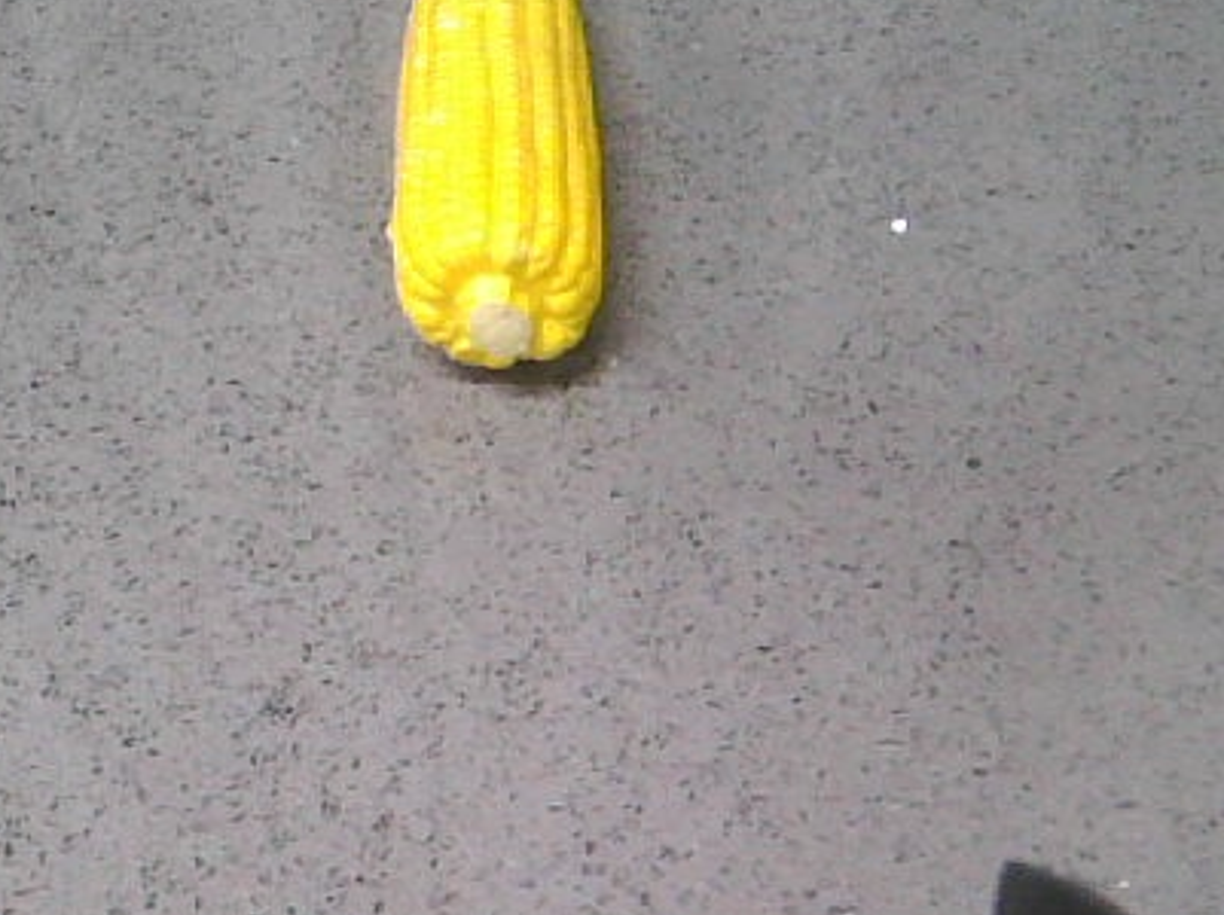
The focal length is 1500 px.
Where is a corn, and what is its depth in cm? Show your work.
Pixel: (499, 190)
Endpoints: (398, 149), (599, 149)
Apparent size = 599 − 398 = 201 px
Physical size ≈ 4.8 cm
Depth = focal length × physical size / apparent size = 1500 × 4.8 / 201 = 35.8 cm
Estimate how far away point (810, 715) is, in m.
0.312
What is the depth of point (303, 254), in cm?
39.4
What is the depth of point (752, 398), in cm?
36.2
